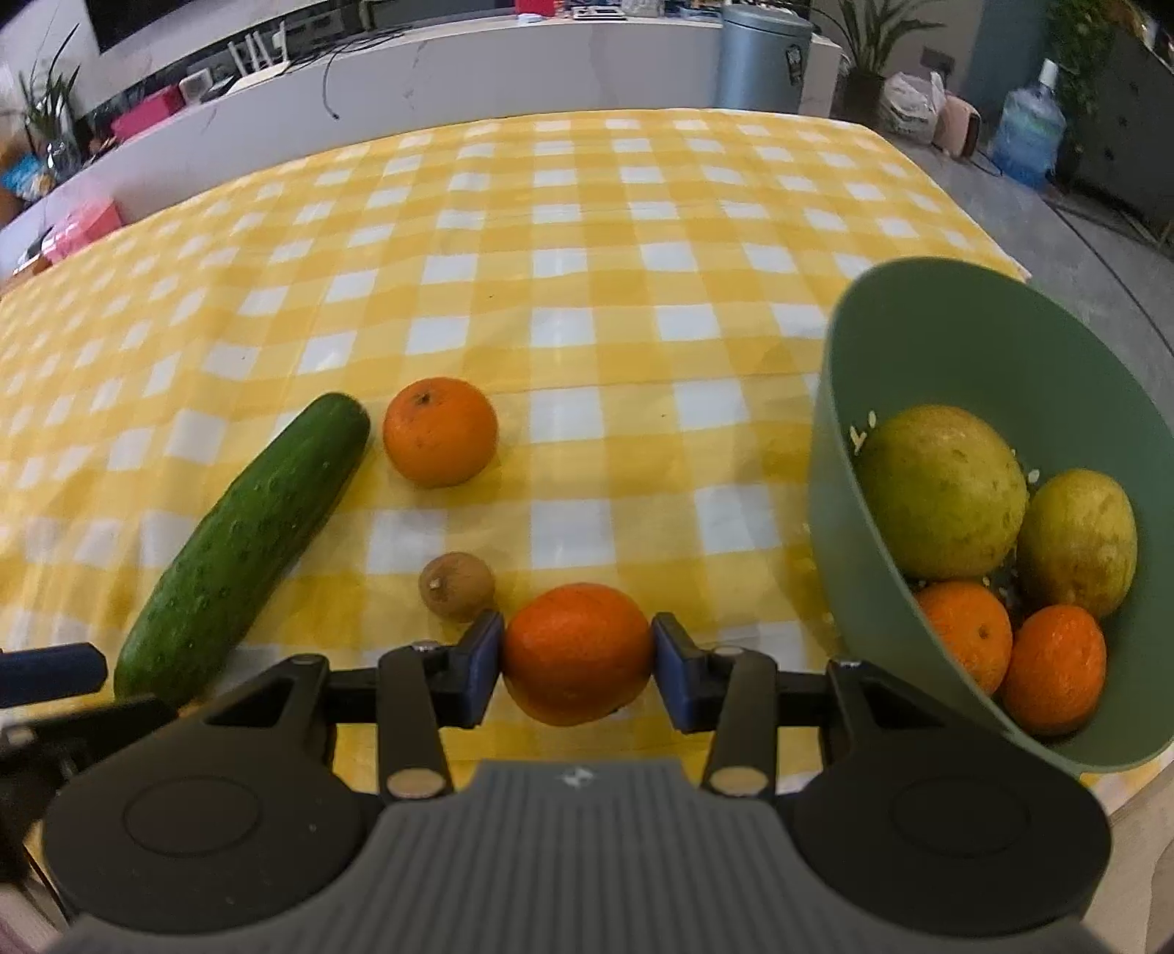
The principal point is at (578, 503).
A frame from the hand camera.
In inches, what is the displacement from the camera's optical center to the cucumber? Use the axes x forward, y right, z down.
6.3, -5.1, 1.5
